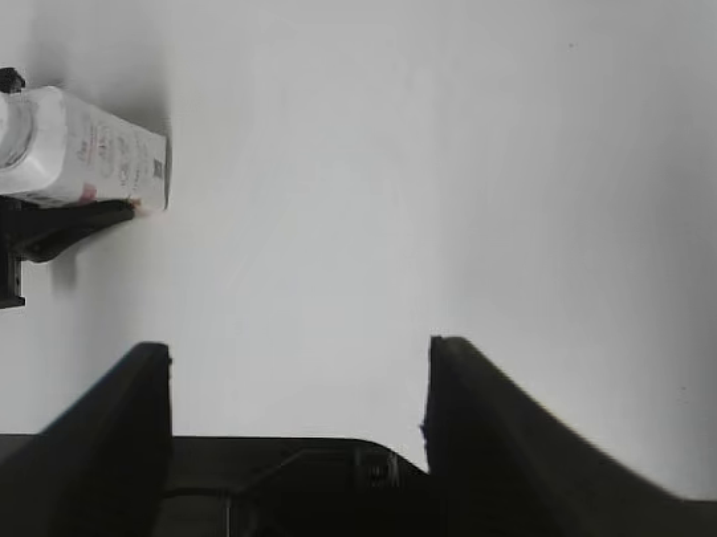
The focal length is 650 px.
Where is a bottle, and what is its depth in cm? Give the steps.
Location: (47, 149)
Opposite edges: (59, 206), (62, 92)
Apparent span = √((62 - 59)² + (206 - 92)²) = 114 px
Physical span ≈ 6.4 cm
Depth = focal length · physical span / apparent span = 650 · 6.4 / 114 = 36.5 cm
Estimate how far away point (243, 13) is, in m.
0.436
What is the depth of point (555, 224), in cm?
33.9
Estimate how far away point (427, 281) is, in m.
0.361
